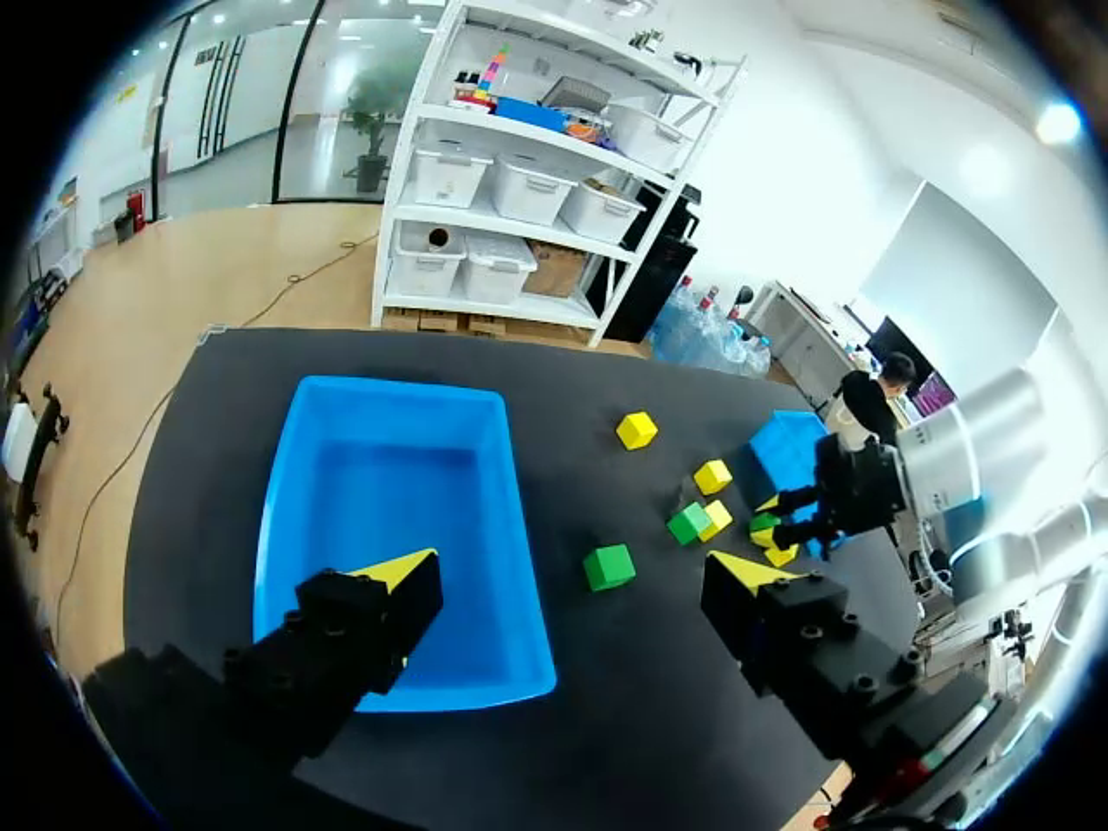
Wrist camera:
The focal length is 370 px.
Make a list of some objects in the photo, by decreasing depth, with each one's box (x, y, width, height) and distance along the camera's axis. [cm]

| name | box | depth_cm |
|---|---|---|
| plastic water bottle | [646, 275, 48, 85] | 186.7 |
| white metal shelf | [383, 279, 216, 52] | 176.4 |
| white storage bin | [461, 234, 77, 71] | 138.8 |
| white storage bin | [561, 182, 85, 62] | 132.3 |
| white storage bin | [388, 222, 79, 74] | 128.5 |
| white metal shelf | [419, 104, 254, 85] | 120.8 |
| white metal shelf | [395, 189, 240, 74] | 117.9 |
| white storage bin | [493, 154, 84, 71] | 116.9 |
| white storage bin | [606, 104, 85, 67] | 108.4 |
| white storage bin | [412, 140, 81, 68] | 102.6 |
| blue plastic bin | [750, 410, 78, 147] | 47.5 |
| yellow cube | [694, 459, 38, 36] | 41.1 |
| yellow cube | [616, 412, 42, 38] | 40.9 |
| yellow cube | [698, 500, 34, 42] | 36.4 |
| green cube | [667, 502, 43, 43] | 34.8 |
| green cube | [583, 544, 52, 48] | 28.1 |
| blue plastic tray | [253, 377, 303, 335] | 27.3 |

